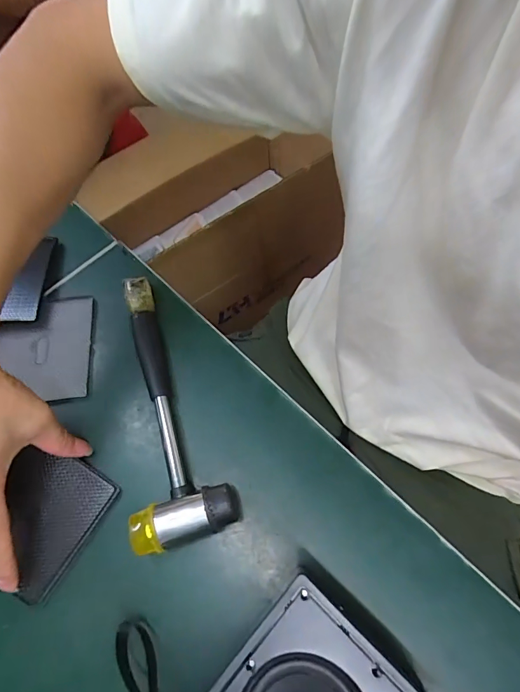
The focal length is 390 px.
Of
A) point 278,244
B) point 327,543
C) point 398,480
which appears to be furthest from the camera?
point 278,244

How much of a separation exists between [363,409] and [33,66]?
442 mm

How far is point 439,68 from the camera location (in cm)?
21.0

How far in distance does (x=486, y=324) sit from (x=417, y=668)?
0.26 m

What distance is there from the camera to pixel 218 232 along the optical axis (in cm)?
64.7

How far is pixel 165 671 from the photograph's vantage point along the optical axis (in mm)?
276

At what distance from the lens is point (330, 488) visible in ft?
1.07

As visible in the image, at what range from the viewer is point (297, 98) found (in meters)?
0.27

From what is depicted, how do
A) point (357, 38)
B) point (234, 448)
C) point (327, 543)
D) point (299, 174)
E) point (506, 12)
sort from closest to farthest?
point (506, 12) → point (357, 38) → point (327, 543) → point (234, 448) → point (299, 174)

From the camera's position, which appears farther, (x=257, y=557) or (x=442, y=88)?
(x=257, y=557)

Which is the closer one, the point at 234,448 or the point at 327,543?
the point at 327,543

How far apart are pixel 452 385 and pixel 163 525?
317 millimetres

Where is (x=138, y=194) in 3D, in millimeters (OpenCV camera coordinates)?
(-291, -362, 940)

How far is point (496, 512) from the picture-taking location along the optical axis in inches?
20.51

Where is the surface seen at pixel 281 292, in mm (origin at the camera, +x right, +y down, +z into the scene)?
(51, -124, 922)

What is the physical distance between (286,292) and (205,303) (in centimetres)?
23.4

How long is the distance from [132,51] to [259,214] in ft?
1.49

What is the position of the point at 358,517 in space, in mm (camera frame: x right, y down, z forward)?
(80, 139, 319)

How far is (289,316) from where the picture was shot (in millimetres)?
601

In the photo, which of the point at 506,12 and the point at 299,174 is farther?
the point at 299,174

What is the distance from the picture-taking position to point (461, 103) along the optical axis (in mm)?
219

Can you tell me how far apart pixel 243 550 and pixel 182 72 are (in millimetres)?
344

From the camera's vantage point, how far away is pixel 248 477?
0.33 m
